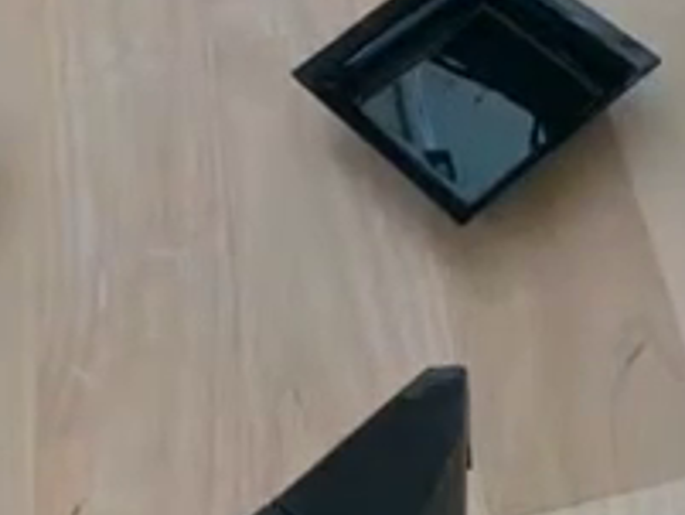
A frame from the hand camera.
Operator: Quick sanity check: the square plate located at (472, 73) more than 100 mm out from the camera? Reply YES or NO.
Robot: YES
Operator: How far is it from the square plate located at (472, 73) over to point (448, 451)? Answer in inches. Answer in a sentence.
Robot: The segment joining the square plate located at (472, 73) and point (448, 451) has a length of 8 in.
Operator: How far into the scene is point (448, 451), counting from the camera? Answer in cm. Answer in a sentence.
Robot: The camera sees point (448, 451) at a depth of 8 cm.
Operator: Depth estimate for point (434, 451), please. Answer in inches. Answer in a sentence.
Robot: The camera sees point (434, 451) at a depth of 3 in.
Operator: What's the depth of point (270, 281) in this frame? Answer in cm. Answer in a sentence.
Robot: The depth of point (270, 281) is 26 cm.
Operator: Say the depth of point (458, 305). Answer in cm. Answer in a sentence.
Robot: The camera sees point (458, 305) at a depth of 24 cm.
